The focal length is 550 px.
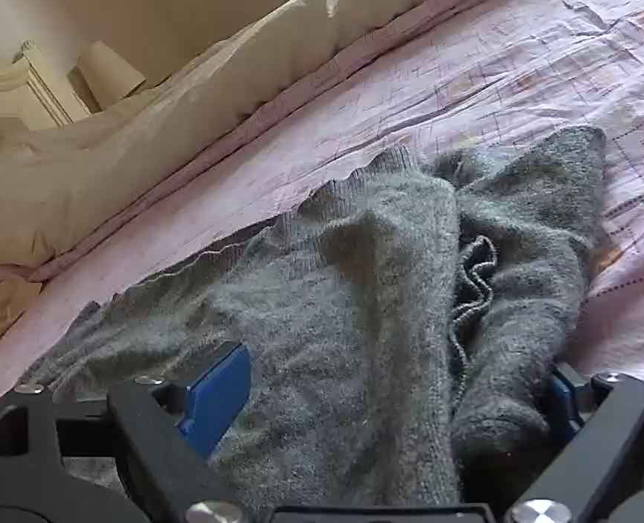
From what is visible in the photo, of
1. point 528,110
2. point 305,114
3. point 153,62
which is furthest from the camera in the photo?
point 153,62

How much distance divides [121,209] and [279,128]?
0.295 meters

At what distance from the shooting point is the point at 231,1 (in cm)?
218.8

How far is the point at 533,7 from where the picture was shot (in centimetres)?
39.5

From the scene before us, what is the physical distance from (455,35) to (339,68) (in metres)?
0.173

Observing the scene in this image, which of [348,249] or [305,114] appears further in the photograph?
[305,114]

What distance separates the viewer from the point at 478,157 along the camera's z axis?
0.218m

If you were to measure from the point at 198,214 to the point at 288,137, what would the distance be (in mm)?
117

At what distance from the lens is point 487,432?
0.308 feet

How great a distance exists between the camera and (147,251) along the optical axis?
531mm

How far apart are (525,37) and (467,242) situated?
24.3 cm

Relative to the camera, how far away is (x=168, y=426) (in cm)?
8.0

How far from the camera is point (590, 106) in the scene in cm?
21.7

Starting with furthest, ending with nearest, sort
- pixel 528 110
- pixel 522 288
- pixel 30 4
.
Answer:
pixel 30 4
pixel 528 110
pixel 522 288

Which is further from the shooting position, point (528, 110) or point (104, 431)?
point (528, 110)

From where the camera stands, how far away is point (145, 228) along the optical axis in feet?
2.104

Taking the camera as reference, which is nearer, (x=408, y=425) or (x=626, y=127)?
(x=408, y=425)

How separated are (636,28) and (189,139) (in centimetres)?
56.4

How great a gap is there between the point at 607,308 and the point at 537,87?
0.559ft

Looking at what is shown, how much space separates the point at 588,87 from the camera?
23.0 centimetres

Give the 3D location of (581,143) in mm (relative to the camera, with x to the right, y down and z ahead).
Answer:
(89, -40, 174)

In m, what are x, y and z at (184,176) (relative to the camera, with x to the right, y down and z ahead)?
(-0.180, -0.108, 0.705)

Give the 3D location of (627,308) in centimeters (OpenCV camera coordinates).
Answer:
(7.8, 1.3, 12.7)
